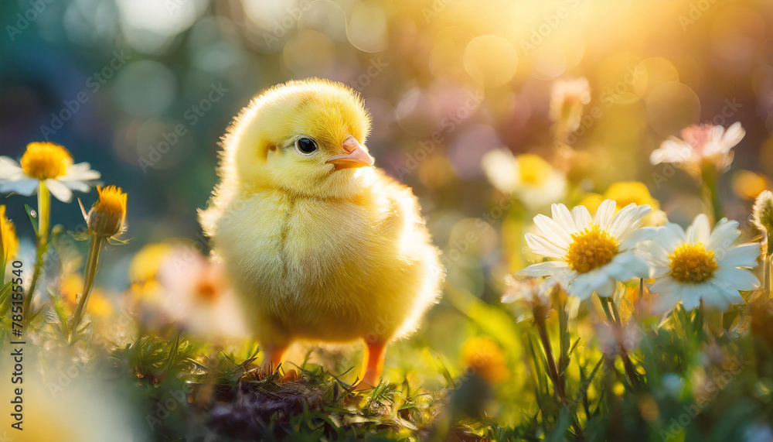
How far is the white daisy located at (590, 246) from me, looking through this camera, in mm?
173
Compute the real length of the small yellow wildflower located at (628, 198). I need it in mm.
31
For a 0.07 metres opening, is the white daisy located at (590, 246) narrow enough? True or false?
true
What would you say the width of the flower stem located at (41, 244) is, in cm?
0.3
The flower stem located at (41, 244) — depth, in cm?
18.8
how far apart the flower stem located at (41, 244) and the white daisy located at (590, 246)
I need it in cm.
16.4
